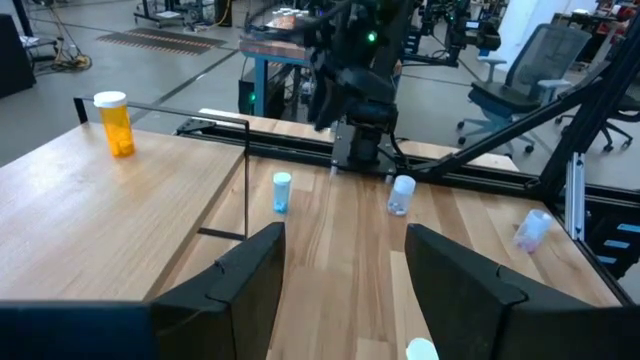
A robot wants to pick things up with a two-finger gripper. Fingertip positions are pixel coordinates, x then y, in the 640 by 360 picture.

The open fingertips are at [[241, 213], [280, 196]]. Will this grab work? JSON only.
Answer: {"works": false, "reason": "finger_hits_object"}

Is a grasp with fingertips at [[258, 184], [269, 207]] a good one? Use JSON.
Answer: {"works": false, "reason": "slips"}

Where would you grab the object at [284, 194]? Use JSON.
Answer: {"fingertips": [[263, 194], [298, 192]]}

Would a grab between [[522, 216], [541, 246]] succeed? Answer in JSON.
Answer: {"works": true}

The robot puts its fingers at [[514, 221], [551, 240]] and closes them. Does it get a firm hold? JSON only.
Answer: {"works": true}

